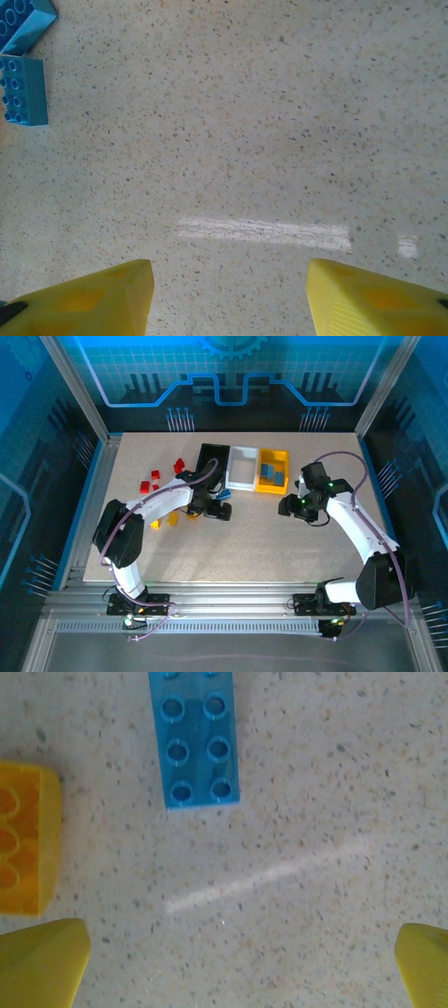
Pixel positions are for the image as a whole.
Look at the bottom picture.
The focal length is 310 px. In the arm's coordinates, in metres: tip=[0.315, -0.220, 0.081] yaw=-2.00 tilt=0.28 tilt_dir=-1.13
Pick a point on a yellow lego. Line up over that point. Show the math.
Yellow lego: at (14, 837)
Going straight down, the gripper lands at: (217, 857)
Offset right in the image ≈ -0.082 m
Offset up in the image ≈ 0.021 m
Image right, in the arm's axes = (cos(yaw), sin(yaw)) = (cos(-2.00), sin(-2.00)) = (-0.416, -0.909)
Image up, in the arm's axes = (-sin(yaw), cos(yaw)) = (0.909, -0.416)
Move = offset right * image right + offset up * image up = -0.082 * (-0.416, -0.909) + 0.021 * (0.909, -0.416) = (0.053, 0.066) m
Target = tip + move = (0.315, -0.220) + (0.053, 0.066) = (0.368, -0.154) m
Length of the move = sqrt(0.053^2 + 0.066^2) = 0.085 m
Already lined up (within 0.02 m)? 0.085 >= 0.02, so no
